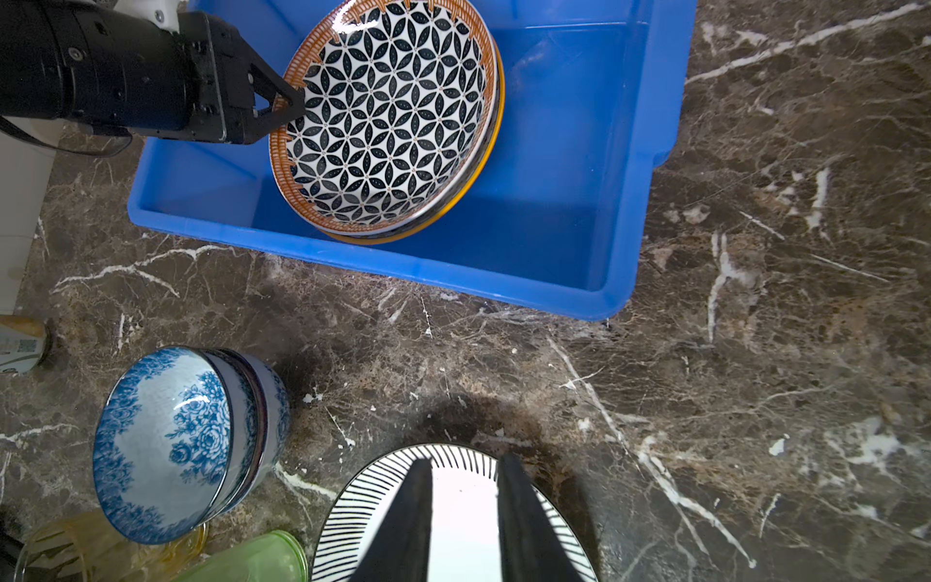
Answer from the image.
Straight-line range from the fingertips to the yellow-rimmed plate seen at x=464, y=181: 188 mm.
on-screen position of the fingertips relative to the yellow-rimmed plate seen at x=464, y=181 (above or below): Below.
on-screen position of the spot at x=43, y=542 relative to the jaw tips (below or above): Below.
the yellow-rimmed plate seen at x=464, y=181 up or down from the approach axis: Up.
